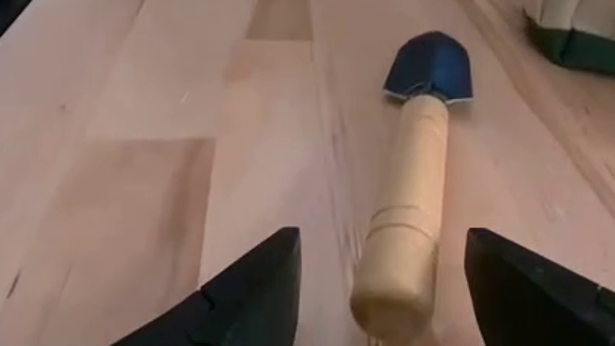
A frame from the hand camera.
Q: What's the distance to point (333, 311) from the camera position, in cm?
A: Approx. 12.6 cm.
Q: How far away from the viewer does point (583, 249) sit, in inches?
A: Approx. 5.6 in.
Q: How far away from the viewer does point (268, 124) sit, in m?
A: Approx. 0.184 m.
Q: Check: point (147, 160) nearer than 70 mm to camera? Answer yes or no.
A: No.
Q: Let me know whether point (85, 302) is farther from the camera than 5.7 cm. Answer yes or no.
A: Yes.
